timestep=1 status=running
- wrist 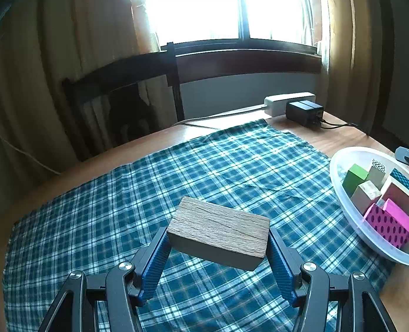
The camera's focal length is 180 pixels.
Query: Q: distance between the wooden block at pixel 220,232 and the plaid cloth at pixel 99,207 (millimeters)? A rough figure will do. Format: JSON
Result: {"result_mm": 221}
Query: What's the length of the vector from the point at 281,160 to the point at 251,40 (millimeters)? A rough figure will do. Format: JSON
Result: {"result_mm": 763}
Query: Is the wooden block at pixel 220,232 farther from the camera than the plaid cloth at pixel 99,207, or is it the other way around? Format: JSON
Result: {"result": "plaid cloth"}
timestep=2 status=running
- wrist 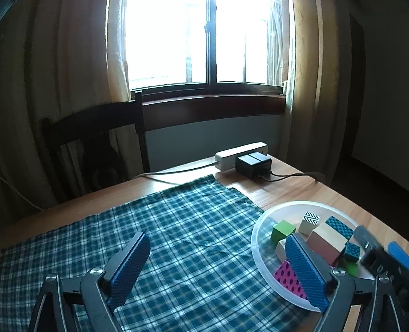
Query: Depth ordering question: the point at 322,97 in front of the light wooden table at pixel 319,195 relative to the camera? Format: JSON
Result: {"result": false}
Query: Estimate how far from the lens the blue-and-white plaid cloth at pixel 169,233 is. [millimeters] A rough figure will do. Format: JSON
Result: {"result_mm": 299}
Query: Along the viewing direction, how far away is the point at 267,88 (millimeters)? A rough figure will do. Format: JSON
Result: {"result_mm": 1020}
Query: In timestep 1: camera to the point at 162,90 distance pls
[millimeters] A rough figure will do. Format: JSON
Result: {"result_mm": 572}
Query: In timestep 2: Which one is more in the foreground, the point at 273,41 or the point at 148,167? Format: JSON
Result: {"result": "point at 148,167"}
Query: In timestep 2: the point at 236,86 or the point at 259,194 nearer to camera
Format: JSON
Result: {"result": "point at 259,194"}
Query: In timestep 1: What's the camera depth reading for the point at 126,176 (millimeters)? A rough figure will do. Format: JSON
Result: {"result_mm": 289}
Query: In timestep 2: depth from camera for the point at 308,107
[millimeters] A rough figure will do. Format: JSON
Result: {"result_mm": 892}
